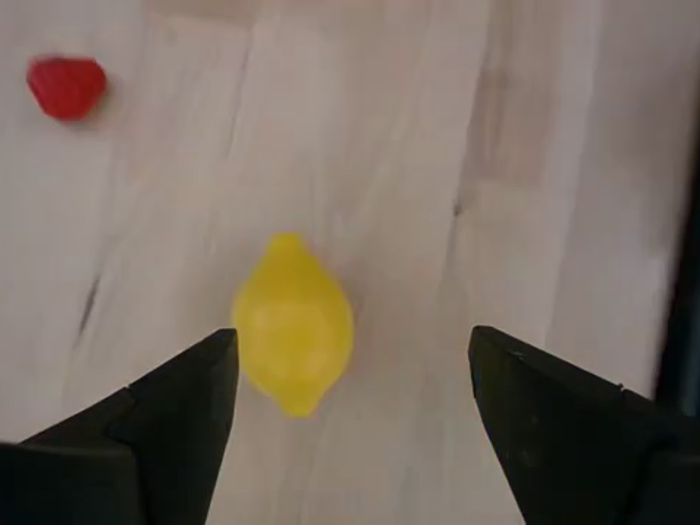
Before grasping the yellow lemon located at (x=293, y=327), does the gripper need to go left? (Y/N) Y
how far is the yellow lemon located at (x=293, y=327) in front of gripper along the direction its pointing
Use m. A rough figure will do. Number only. 0.04
